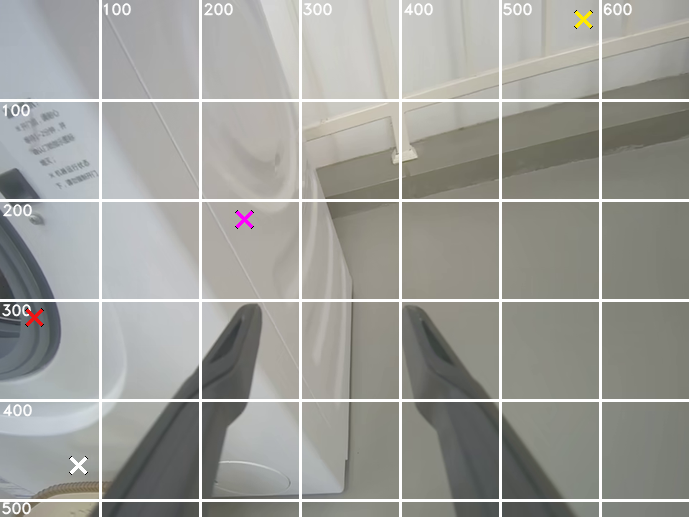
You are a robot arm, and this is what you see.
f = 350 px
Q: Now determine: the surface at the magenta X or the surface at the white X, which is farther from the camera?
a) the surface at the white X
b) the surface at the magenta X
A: a)
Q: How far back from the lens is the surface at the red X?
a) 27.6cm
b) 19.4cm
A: a)
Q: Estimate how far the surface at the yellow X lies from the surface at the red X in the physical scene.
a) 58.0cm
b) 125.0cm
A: b)
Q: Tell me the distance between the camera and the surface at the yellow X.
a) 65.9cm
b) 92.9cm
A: b)
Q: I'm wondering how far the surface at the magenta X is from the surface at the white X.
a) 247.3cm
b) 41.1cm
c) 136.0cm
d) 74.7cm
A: b)
